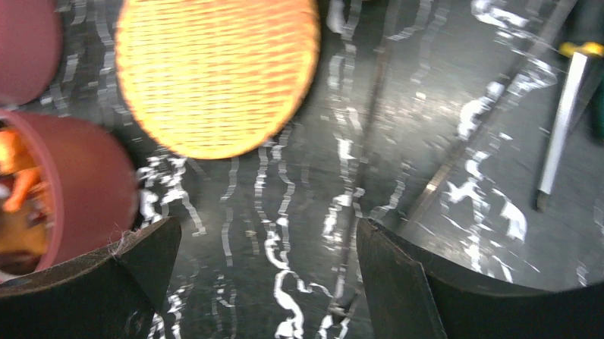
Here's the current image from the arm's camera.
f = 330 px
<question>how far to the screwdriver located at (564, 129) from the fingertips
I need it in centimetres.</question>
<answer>The distance separating the screwdriver located at (564, 129) from the fingertips is 21 centimeters.</answer>
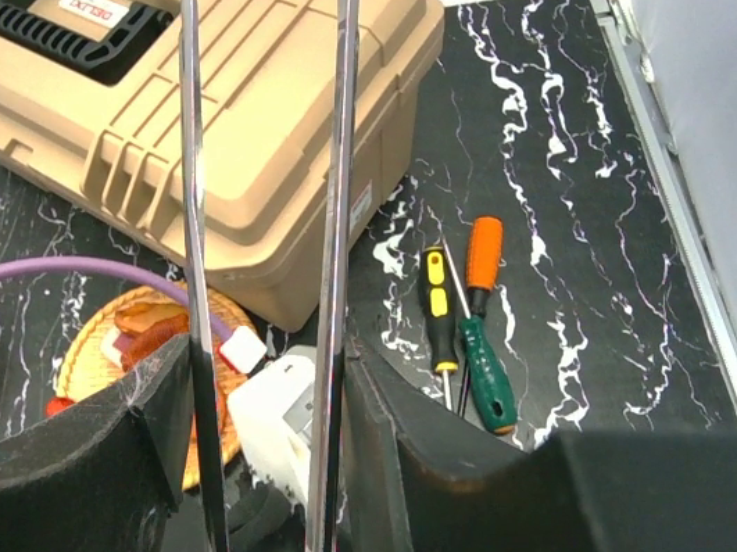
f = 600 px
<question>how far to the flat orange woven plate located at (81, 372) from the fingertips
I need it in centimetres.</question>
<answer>The distance separating the flat orange woven plate located at (81, 372) from the fingertips is 41 centimeters.</answer>
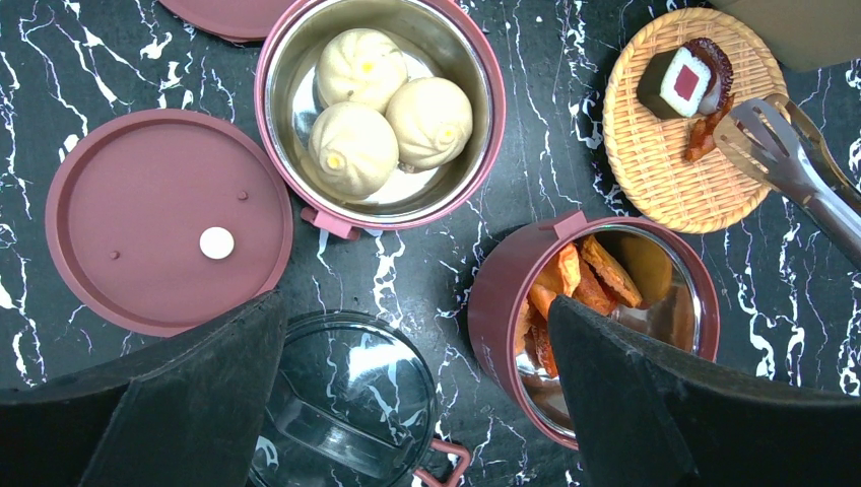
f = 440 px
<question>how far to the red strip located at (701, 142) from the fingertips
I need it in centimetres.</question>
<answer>The distance separating the red strip located at (701, 142) from the fingertips is 32 centimeters.</answer>
